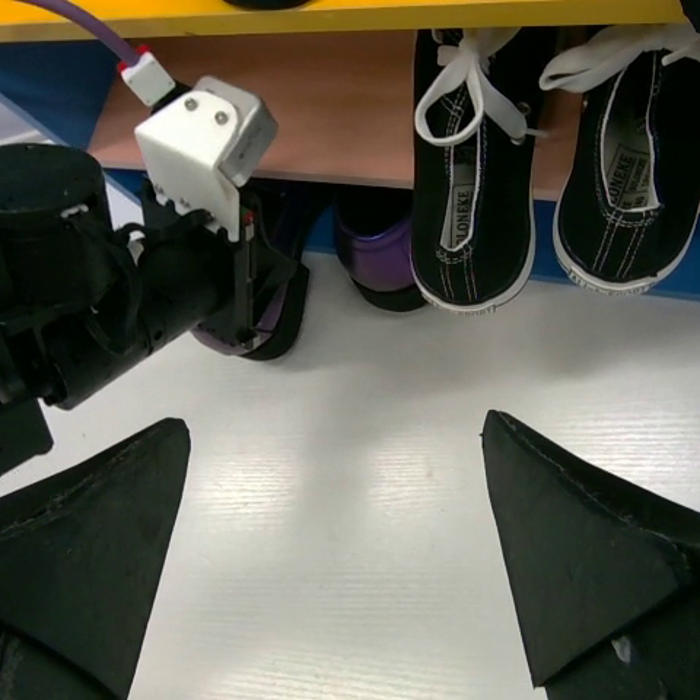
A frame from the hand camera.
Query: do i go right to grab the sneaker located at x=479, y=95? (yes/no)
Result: yes
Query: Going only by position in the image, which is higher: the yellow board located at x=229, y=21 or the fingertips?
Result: In the image, the yellow board located at x=229, y=21 appears higher than the fingertips.
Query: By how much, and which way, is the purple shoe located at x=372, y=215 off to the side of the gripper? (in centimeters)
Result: From here, 1.9 cm to the right.
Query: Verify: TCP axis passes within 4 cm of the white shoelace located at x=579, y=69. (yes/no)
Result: no
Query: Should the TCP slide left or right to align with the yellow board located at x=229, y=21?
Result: The yellow board located at x=229, y=21? left.
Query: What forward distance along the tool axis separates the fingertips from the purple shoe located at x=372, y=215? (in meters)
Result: Roughly 0.237 m ahead of the tips.
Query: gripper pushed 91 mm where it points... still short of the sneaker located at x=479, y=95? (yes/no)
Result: yes
